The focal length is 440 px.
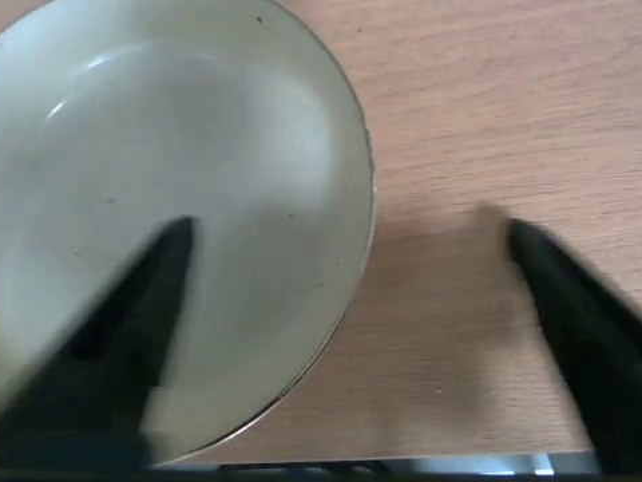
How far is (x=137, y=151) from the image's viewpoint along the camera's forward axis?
162 mm

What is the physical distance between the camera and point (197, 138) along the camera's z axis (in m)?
0.160

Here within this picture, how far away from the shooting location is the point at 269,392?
123 millimetres

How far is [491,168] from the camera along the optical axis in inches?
5.82

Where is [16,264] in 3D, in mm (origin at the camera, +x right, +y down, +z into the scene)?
(-111, 9, 157)

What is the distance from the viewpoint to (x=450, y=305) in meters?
0.139

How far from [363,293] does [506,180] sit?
0.062 metres

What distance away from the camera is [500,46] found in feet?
0.518

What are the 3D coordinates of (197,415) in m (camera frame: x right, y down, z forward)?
(-0.038, 0.053, 0.132)

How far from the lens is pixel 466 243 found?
143mm

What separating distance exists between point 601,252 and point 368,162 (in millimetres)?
79

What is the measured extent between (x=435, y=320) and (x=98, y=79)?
14.9cm

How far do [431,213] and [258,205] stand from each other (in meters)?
0.060

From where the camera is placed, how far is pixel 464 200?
147 mm

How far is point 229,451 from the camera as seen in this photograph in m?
0.140

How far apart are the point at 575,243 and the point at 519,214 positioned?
1.9 cm

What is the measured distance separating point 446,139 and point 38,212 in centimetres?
15.2

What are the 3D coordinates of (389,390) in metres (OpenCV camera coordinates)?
(0.022, 0.047, 0.136)
